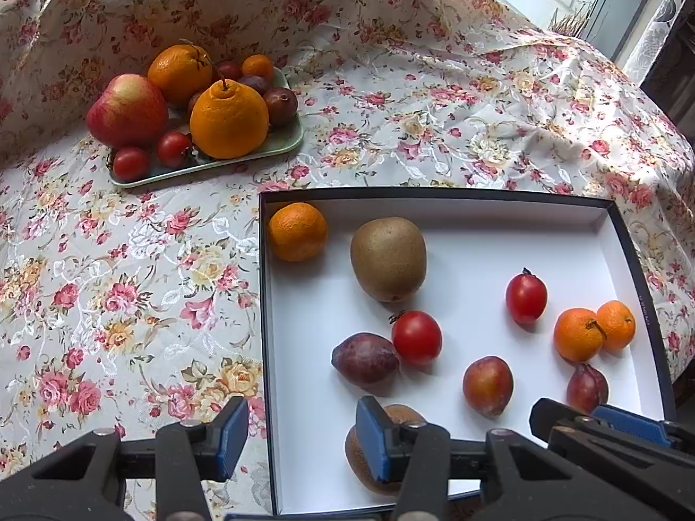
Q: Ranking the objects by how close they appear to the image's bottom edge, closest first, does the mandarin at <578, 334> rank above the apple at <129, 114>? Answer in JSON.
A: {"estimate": "yes"}
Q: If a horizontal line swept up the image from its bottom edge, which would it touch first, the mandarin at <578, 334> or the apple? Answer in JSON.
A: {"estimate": "the mandarin"}
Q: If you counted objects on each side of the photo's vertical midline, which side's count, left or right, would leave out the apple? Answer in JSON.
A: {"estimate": "right"}
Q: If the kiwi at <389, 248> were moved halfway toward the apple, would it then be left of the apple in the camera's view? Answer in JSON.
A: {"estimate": "no"}
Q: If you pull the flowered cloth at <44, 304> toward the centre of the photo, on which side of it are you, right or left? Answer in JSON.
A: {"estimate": "right"}
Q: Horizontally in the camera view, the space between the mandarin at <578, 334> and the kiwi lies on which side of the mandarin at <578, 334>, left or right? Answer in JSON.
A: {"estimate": "left"}
